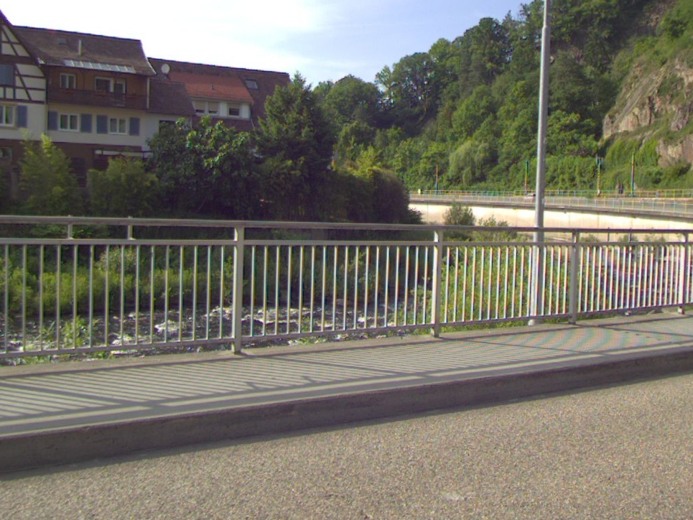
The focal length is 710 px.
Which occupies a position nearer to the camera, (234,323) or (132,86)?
(234,323)

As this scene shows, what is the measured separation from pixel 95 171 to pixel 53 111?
860 cm

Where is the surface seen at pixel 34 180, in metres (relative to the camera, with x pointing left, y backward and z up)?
(18.22, -40.72, 4.47)

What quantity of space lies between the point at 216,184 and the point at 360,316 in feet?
134

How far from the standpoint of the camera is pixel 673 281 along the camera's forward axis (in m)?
10.6

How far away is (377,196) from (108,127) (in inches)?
902

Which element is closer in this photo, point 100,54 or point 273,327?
point 273,327

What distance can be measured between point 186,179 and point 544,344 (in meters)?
48.2

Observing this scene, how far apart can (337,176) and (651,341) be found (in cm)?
4790

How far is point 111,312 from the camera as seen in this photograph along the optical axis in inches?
232

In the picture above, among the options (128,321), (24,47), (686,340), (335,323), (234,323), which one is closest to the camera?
(128,321)

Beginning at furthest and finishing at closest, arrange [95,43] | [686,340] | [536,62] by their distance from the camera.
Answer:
[95,43] > [536,62] > [686,340]

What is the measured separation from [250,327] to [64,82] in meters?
44.9

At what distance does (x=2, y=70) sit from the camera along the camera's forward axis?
148ft

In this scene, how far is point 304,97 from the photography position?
168 ft

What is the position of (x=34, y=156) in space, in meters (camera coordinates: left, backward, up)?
(18.14, -40.46, 5.81)

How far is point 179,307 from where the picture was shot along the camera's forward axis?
6.46 meters

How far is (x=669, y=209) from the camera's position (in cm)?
8042

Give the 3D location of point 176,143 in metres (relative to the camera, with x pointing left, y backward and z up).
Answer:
(11.30, -46.22, 7.45)

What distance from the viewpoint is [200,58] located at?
219 feet

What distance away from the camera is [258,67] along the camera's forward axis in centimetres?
6992

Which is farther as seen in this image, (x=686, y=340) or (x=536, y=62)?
(x=536, y=62)

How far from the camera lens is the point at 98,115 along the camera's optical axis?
4895cm
